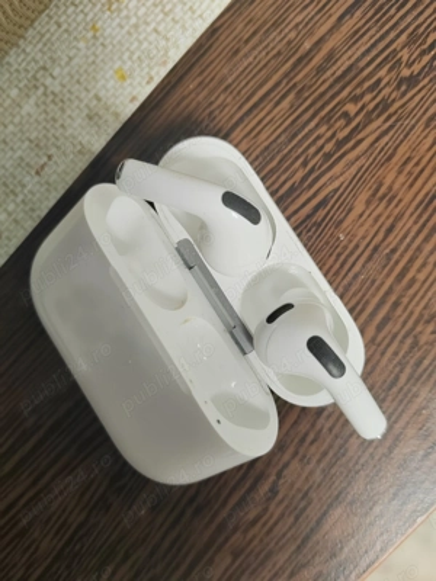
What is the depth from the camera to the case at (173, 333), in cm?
9.6
